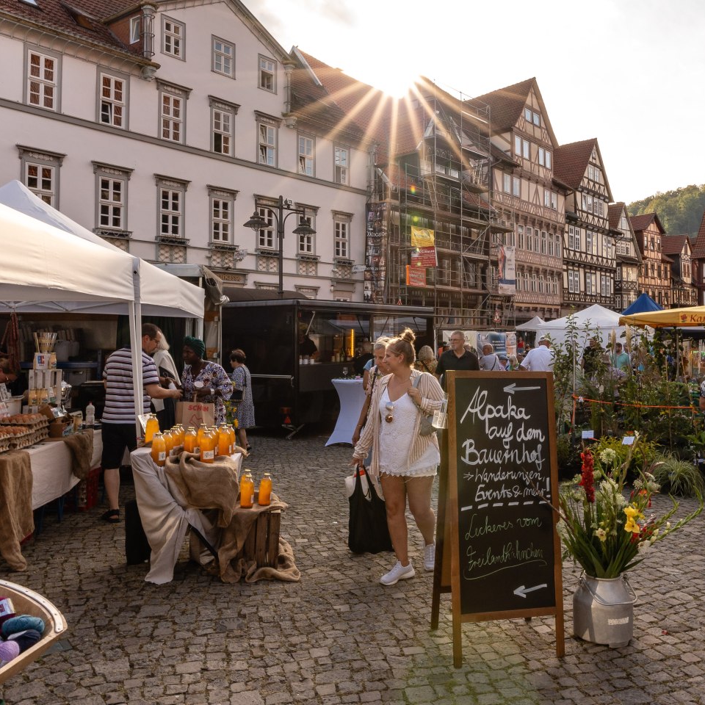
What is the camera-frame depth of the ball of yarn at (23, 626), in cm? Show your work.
Edge pixels: (1, 627), (46, 623)
Actual span across the view ≈ 15.8 cm
Span in the image = √((46 - 1)² + (627 - 623)²) = 45 px
Focal length ≈ 720 px
Distance from the camera = focal length · actual span / span in the image = 720 · 15.8 / 45 = 252.8 cm
